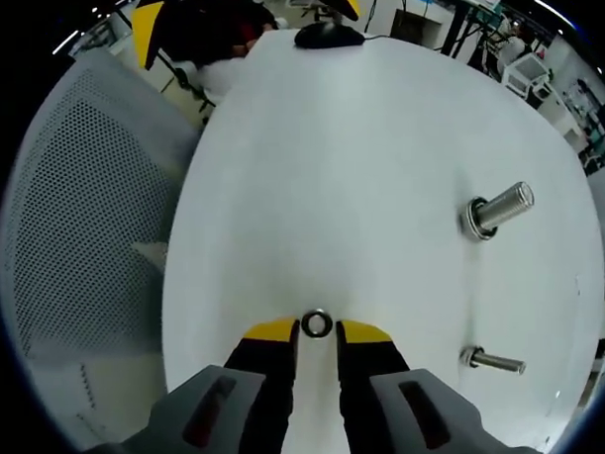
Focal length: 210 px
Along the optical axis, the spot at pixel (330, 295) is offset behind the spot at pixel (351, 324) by 26 mm.
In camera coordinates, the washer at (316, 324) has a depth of 119 mm.
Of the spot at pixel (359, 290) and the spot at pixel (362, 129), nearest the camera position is the spot at pixel (359, 290).
